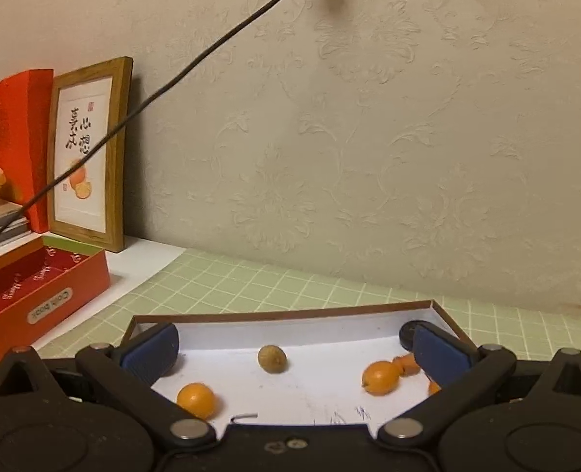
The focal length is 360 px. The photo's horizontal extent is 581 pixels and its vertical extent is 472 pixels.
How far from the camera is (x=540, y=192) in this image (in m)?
0.397

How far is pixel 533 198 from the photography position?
0.404m

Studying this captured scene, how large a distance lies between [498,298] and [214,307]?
395mm

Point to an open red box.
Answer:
(29, 293)

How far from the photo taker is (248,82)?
50.2 centimetres

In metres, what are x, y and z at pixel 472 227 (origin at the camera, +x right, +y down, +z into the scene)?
(0.246, -0.012, 0.449)

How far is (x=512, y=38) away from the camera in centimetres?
34.9

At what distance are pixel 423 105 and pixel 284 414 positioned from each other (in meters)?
0.393

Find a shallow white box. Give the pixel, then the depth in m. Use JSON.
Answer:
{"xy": [307, 322], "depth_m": 0.366}

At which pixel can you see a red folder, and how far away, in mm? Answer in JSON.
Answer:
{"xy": [17, 143], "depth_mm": 620}

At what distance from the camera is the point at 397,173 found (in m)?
0.467

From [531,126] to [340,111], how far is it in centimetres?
26.0

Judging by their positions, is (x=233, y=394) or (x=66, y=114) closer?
(x=233, y=394)

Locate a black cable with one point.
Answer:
[209, 50]

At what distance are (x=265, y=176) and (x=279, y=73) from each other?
154 mm

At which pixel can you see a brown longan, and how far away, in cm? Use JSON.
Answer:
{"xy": [271, 359], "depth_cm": 32.5}

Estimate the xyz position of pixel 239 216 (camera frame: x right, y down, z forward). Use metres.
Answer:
(-0.081, -0.031, 0.577)

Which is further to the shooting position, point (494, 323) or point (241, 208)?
point (241, 208)

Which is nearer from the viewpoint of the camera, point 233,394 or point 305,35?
point 233,394

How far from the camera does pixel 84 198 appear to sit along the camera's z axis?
0.607 m

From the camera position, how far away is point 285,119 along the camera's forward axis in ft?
1.642

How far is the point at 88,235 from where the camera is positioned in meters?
0.615
